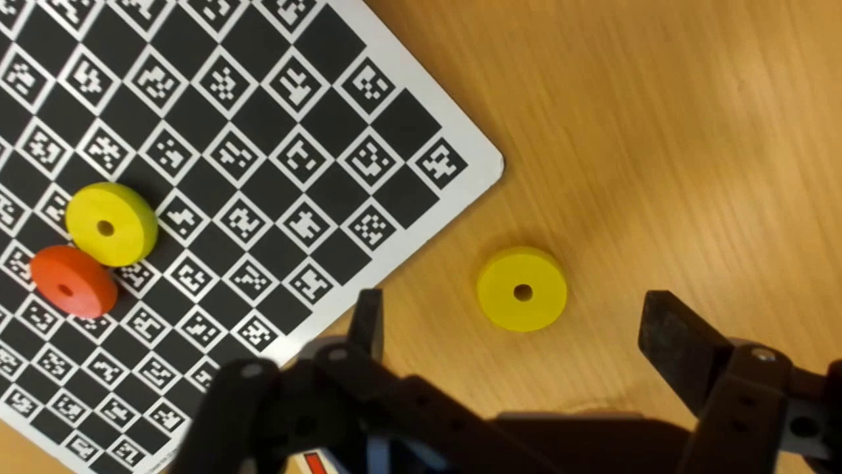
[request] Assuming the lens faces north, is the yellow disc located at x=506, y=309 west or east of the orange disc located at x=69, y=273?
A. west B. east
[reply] B
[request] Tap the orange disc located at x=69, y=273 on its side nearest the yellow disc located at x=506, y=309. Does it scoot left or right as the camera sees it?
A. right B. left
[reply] B
